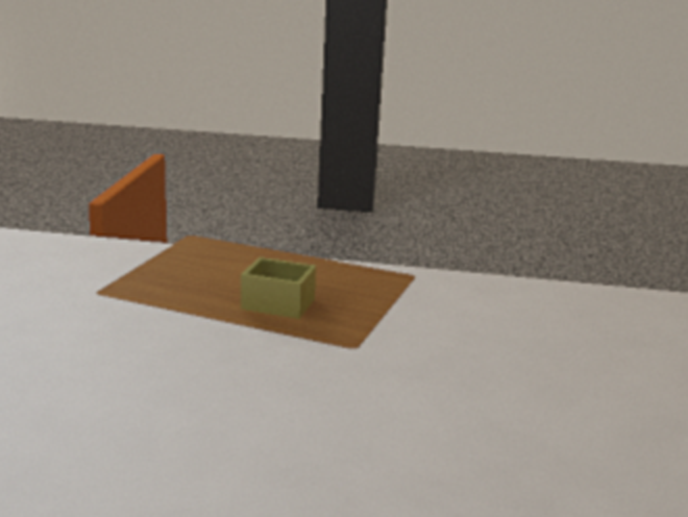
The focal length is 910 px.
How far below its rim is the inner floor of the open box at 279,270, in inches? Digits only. 1.6
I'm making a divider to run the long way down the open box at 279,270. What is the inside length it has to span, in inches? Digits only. 2.5
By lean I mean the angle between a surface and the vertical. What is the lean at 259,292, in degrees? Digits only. 0
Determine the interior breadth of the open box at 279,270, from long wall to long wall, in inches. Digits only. 2.1
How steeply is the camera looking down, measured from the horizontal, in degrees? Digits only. 21
